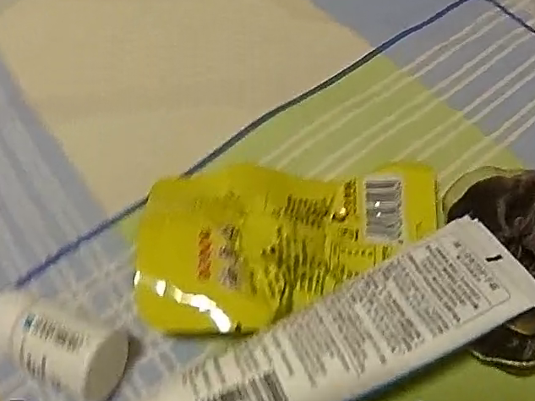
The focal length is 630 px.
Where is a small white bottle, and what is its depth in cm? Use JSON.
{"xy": [57, 345], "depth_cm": 19.1}
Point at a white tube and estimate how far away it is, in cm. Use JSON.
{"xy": [319, 354], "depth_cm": 17.2}
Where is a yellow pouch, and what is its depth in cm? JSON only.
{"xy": [268, 244], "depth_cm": 20.8}
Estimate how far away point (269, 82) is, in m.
0.267
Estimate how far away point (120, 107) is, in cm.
27.1
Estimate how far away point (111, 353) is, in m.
0.197
